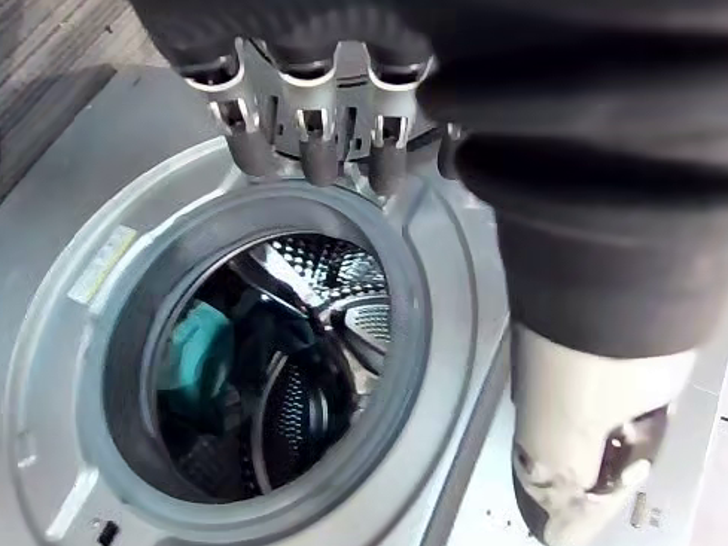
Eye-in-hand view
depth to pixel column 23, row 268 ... 19.1in
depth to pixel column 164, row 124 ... 21.1in
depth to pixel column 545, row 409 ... 2.6in
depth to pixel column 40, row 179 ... 21.9in
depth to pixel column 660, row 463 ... 9.6in
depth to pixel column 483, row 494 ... 10.1in
